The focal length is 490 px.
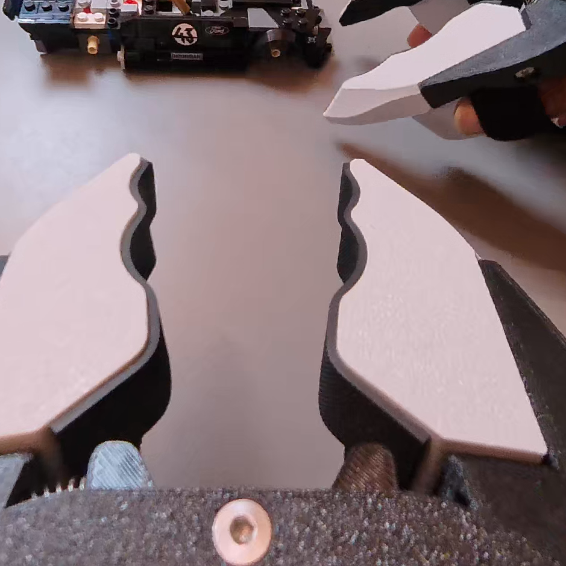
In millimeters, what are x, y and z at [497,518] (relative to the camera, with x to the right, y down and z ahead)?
(23, 25, 61)

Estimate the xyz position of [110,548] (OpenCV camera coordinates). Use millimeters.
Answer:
(-17, 25, 52)

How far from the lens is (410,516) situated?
0.186ft

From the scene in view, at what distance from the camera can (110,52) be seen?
23.6 centimetres

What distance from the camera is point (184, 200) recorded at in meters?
0.21

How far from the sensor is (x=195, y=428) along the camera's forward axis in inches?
7.09

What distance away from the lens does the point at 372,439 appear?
75mm

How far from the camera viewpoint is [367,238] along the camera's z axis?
9.8 cm

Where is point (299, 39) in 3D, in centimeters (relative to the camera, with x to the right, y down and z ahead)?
(0.9, -13.2, 24.3)

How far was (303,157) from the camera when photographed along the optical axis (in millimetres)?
233

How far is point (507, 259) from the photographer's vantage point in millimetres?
227

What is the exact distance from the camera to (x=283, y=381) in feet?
0.63
